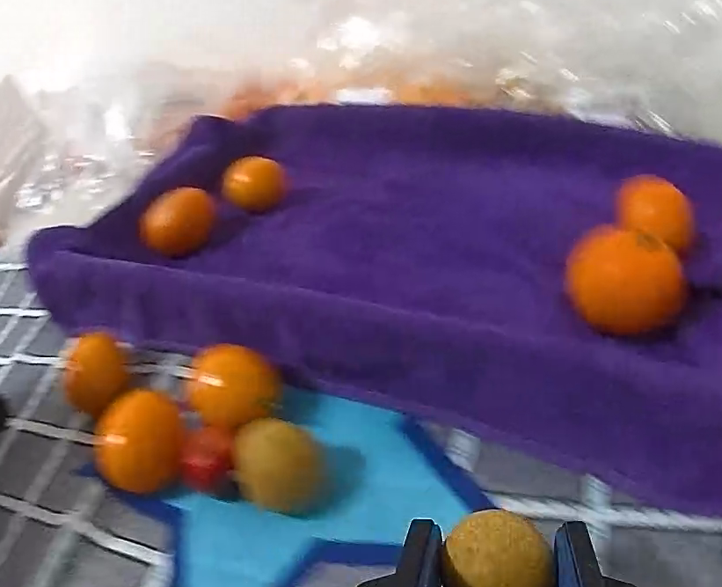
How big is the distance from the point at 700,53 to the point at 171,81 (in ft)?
1.377

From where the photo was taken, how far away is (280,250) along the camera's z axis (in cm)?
27.7

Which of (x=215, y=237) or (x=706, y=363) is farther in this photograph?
(x=215, y=237)

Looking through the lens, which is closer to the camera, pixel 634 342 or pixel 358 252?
pixel 634 342

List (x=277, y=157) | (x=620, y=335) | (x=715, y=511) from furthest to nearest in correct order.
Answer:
(x=277, y=157) > (x=620, y=335) > (x=715, y=511)

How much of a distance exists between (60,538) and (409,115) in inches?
11.92

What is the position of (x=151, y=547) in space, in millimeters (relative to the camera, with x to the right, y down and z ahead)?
(-73, 77, 155)

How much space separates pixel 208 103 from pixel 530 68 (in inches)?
10.15

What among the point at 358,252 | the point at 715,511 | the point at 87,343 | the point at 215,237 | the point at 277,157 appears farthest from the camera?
the point at 277,157

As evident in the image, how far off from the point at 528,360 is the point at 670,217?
108 mm

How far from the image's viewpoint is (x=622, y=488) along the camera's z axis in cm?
13.8

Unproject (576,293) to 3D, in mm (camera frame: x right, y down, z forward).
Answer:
(78, -1, 187)

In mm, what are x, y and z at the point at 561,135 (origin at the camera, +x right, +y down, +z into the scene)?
(112, -97, 297)

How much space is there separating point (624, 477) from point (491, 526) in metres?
0.061

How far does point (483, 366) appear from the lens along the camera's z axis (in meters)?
0.152

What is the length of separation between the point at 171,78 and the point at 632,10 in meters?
0.377

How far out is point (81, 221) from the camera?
38.2 cm

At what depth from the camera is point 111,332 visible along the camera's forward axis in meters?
0.249

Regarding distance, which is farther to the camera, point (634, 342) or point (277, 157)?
point (277, 157)

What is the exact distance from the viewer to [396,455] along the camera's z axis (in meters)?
0.167

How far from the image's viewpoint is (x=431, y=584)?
0.091 metres

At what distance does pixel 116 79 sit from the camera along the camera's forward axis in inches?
17.24

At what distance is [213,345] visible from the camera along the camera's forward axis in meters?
0.211
